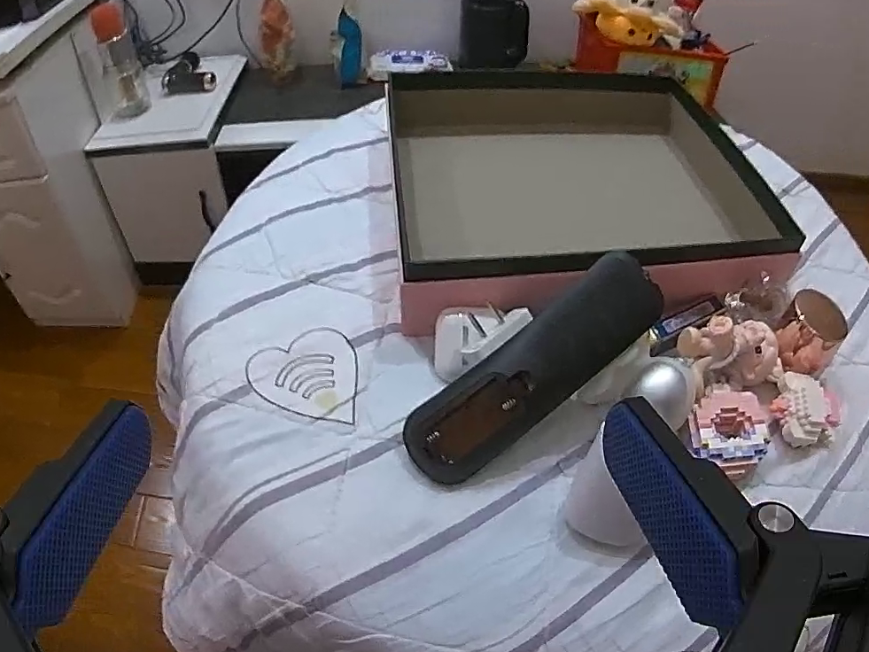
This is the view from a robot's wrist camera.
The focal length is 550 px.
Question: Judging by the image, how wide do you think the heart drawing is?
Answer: ~6.5 centimeters.

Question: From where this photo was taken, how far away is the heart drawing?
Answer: ~30.0 centimeters.

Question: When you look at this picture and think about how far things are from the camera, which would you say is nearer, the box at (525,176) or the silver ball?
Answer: The silver ball.

